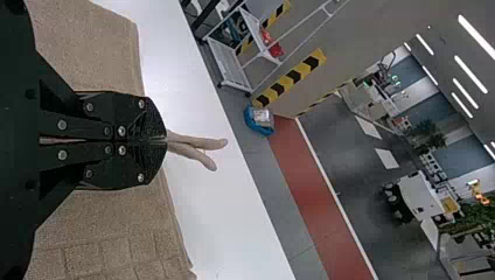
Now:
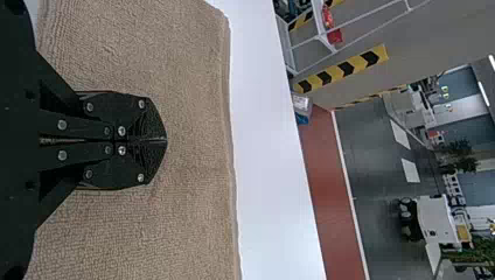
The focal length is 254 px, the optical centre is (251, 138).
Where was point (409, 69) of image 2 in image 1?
[348, 64]
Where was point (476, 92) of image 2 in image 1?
[424, 75]
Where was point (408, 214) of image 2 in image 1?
[394, 197]
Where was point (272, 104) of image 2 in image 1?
[198, 98]
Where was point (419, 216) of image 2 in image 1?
[404, 196]
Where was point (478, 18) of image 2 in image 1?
[385, 11]
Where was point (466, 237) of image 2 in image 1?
[454, 207]
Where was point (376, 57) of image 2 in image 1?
[316, 60]
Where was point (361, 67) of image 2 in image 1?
[306, 71]
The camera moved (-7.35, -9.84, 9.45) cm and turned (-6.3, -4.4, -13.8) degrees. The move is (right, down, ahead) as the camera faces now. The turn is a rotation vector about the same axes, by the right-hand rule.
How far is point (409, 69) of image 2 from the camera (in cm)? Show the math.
In image 1: (348, 64)
Lens distortion: small
Corrected for the turn = (348, 64) rotated by (6.3, 4.4, 13.8) degrees = (394, 60)
Parallax in x = 394 − 409 = -15 px
Pixels from centre = 394 − 251 = 143 px
Depth = (focal length × move right − pixels from centre × move ahead) / parallax = (254 × (-7.35) − 143 × 9.45) / (-15) = (-1866.9 − 1351.35) / (-15) = -3218.25 / (-15) = 214.6 cm
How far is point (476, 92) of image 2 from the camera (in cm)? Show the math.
In image 1: (424, 75)
Lens distortion: small
Corrected for the turn = (424, 75) rotated by (6.3, 4.4, 13.8) degrees = (474, 90)
Parallax in x = 474 − 476 = -2 px, too small to triangulate
Estimated depth ≈ 1070.8 cm
